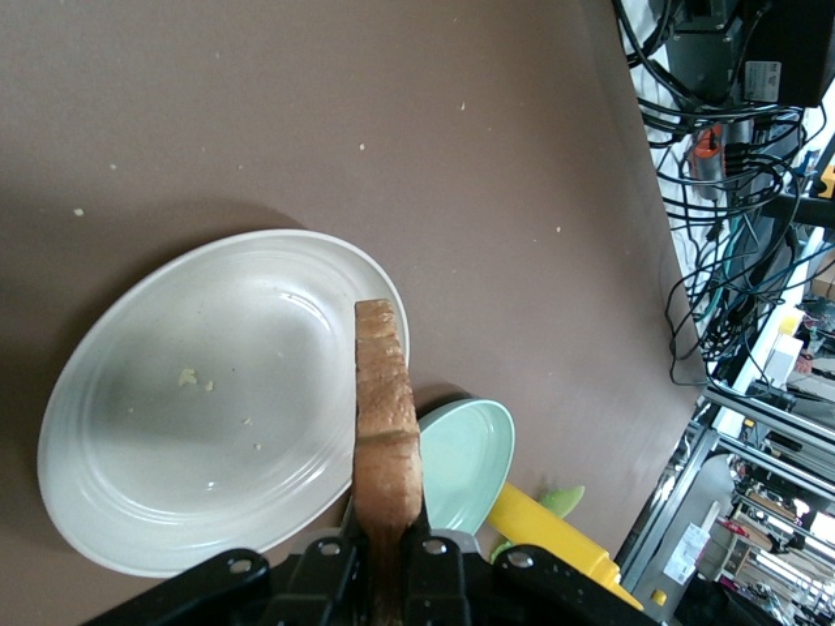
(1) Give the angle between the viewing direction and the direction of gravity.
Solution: 50°.
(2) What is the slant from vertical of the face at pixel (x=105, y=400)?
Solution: 80°.
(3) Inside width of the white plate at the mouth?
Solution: 7.3 in.
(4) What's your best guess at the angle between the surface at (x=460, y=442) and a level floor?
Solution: 6°.
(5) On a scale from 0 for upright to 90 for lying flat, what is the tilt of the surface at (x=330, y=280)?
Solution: 73°.
